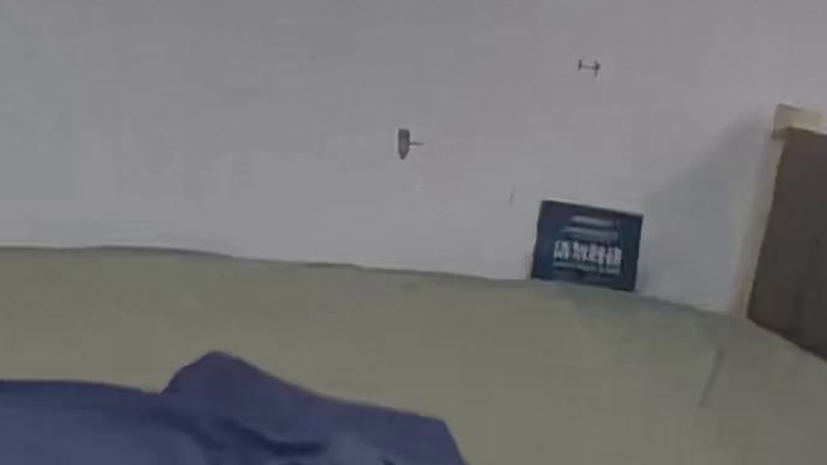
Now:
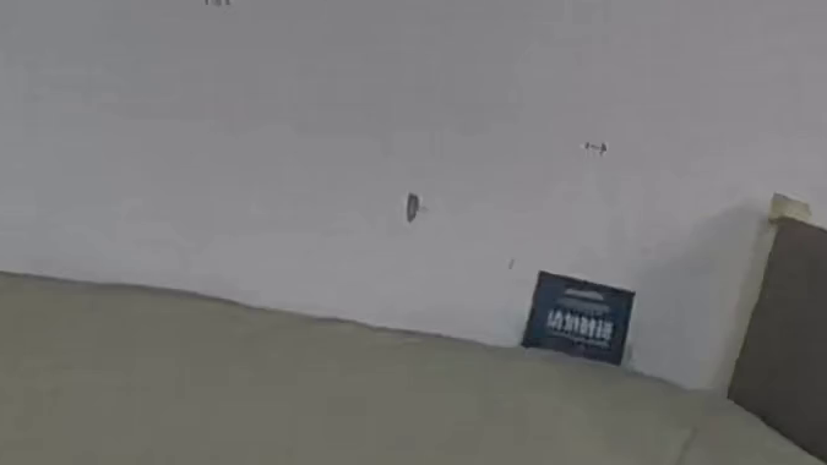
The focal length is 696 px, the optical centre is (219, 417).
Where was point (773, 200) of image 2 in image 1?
[778, 111]
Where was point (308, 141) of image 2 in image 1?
[290, 83]
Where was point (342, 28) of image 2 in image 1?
out of view
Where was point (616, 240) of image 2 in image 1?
[619, 163]
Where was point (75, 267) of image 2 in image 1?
[60, 235]
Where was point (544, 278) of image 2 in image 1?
[548, 207]
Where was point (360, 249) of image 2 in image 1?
[354, 190]
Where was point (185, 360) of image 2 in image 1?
[178, 314]
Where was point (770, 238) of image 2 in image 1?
[777, 150]
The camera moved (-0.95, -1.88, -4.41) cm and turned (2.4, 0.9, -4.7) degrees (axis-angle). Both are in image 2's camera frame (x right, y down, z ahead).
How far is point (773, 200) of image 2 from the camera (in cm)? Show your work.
In image 1: (778, 111)
Lens distortion: too large to triangulate
Depth by eye ≈ 88.1 cm
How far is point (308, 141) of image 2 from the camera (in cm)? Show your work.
In image 1: (290, 83)
Lens distortion: too large to triangulate
Depth by eye ≈ 101.3 cm
